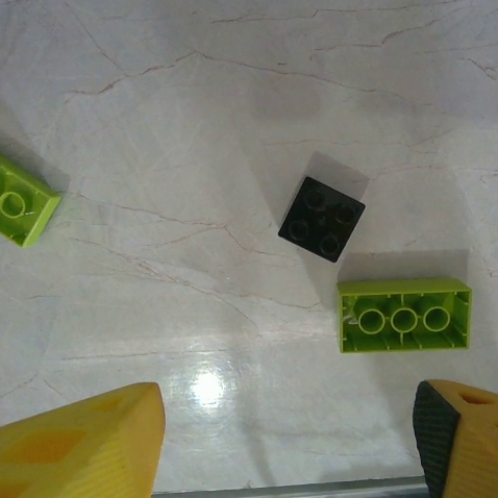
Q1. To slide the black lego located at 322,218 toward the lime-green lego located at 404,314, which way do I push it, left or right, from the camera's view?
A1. right

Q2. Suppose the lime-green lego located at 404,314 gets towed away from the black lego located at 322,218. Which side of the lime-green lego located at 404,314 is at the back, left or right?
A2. left

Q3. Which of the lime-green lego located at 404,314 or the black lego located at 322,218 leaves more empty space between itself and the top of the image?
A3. the lime-green lego

